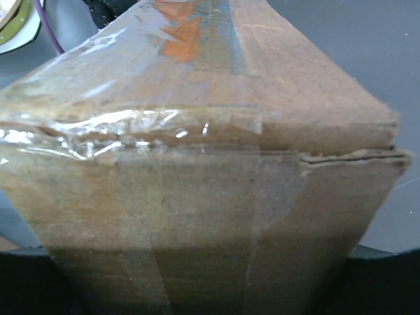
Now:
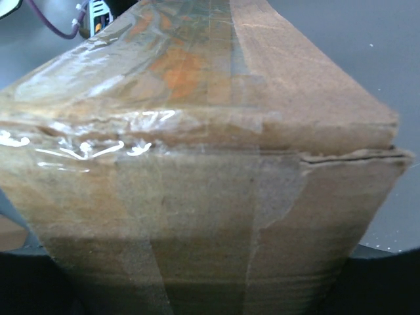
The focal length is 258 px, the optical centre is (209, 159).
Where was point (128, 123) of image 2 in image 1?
moved
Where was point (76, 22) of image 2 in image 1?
hidden
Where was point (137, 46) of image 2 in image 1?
moved
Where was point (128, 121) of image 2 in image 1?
moved
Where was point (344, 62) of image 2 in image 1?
hidden
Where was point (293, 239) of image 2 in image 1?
moved
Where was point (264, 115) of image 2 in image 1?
moved
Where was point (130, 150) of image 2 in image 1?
moved
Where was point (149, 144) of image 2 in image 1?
moved
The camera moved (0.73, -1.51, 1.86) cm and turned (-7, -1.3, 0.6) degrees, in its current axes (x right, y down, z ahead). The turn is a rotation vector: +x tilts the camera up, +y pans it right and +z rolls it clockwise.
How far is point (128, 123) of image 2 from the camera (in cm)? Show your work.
Same point in image 1: it moved, so can't triangulate
Depth ≈ 4.7 cm
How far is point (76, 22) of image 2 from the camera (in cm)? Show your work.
Same point in image 1: hidden, so can't triangulate
Depth ≈ 43.6 cm
